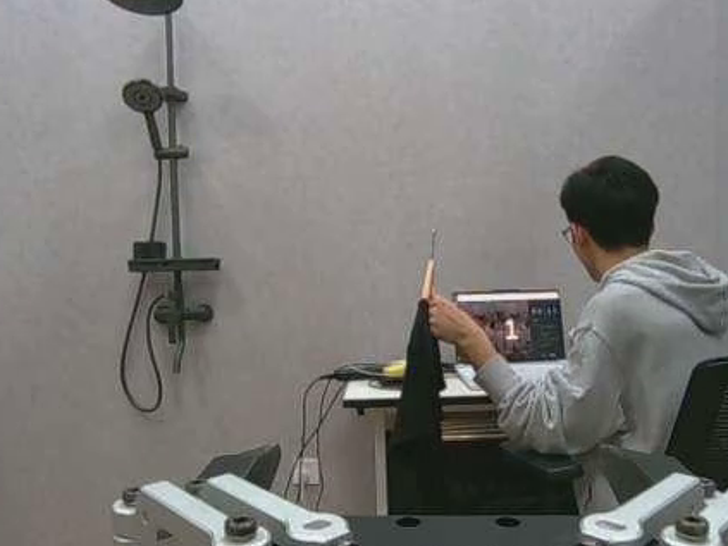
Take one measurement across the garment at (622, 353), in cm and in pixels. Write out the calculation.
Actual span ≈ 49.2 cm
Edge pixels: (536, 449), (706, 262)
Apparent span = √((706 − 536)² + (449 − 262)²) = 253 px
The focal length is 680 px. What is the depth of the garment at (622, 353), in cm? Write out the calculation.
Distance = focal length × actual span / apparent span = 680 × 49.2 / 253 = 132.2 cm
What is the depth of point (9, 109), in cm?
221.7
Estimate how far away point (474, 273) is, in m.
2.279
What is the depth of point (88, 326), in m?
2.261
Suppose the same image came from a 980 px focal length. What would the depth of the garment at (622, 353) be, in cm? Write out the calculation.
Distance = focal length × actual span / apparent span = 980 × 49.2 / 253 = 190.6 cm
